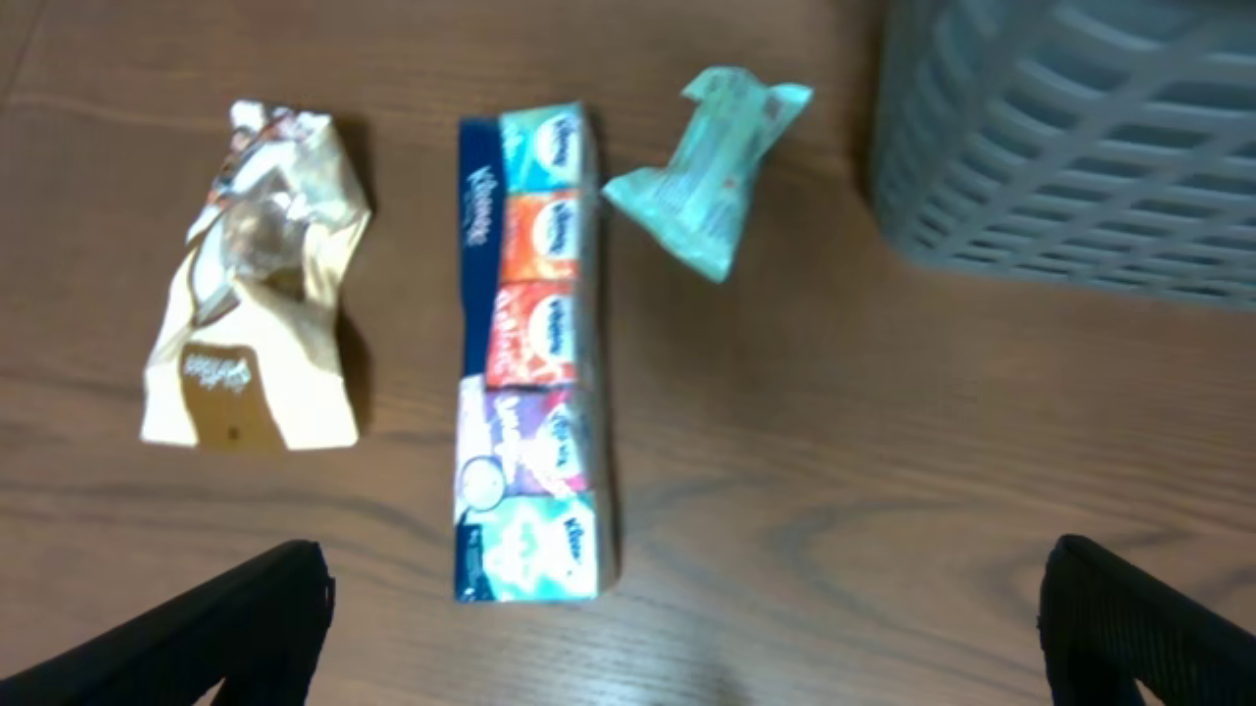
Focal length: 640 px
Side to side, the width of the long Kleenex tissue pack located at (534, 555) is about 3 in.
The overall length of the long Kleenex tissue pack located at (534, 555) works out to 10 in.
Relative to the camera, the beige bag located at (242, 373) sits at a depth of 14 in.
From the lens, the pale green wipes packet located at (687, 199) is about 14 in away.
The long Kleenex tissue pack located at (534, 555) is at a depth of 12 in.
